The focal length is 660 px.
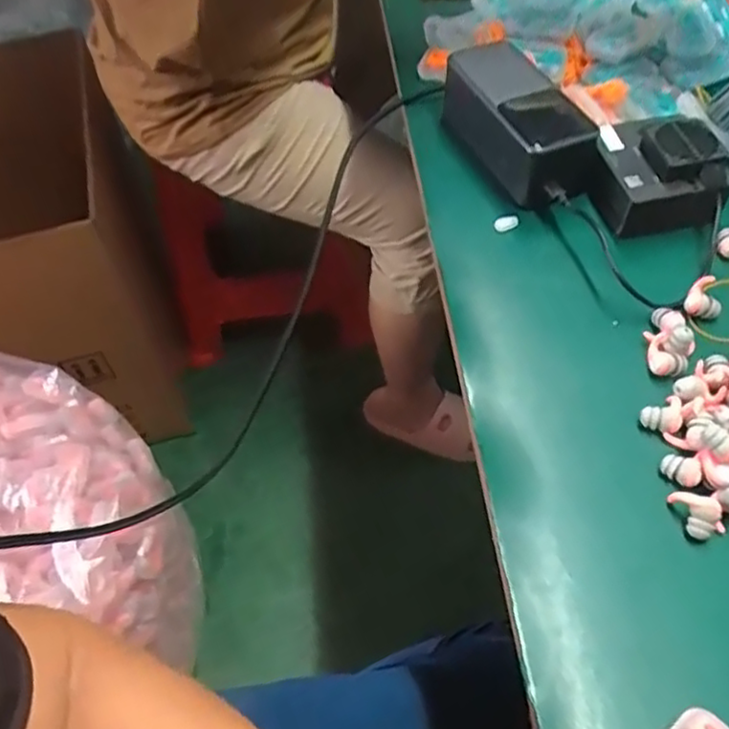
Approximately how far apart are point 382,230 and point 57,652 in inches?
24.62

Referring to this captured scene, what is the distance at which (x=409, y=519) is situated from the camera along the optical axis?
3.558ft

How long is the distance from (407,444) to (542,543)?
800 mm

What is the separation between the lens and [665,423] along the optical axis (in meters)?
0.345

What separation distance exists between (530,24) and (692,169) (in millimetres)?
191

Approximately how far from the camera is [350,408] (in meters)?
1.119

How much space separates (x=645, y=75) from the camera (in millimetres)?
512

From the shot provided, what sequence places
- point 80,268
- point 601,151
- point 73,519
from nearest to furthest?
point 601,151
point 73,519
point 80,268

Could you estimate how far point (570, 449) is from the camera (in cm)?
35.3

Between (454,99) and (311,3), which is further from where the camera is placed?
(311,3)

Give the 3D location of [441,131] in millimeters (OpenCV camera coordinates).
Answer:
(58, -174, 494)

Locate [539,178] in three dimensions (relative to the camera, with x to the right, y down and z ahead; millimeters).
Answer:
(113, -121, 429)

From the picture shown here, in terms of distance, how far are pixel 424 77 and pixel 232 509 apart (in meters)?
0.762

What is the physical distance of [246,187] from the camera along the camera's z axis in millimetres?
792

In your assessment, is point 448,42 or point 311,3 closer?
point 448,42

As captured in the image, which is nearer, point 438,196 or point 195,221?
point 438,196

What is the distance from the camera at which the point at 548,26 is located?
51.8 cm

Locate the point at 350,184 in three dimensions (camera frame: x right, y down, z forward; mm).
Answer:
(-16, -214, 784)

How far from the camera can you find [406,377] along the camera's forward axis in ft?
3.454

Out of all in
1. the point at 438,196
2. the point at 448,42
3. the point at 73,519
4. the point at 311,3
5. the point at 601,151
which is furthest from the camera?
the point at 311,3

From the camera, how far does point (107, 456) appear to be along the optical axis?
72.6 cm

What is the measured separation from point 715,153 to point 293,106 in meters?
0.461

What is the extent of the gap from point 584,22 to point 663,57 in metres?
0.068
